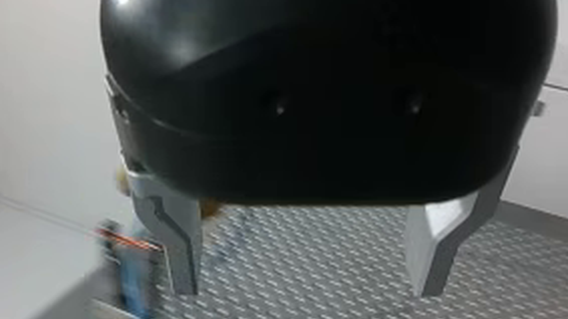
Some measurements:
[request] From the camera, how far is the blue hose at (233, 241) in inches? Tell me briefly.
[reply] The blue hose at (233, 241) appears at a camera distance of 23.8 inches.
